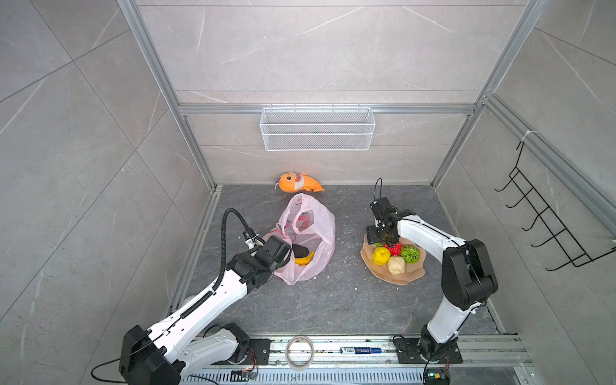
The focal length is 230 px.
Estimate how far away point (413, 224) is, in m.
0.63
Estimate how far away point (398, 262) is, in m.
0.88
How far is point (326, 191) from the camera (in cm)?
120.2
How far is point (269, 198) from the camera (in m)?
1.18
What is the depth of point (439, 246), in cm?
53.4
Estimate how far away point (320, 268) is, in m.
0.86
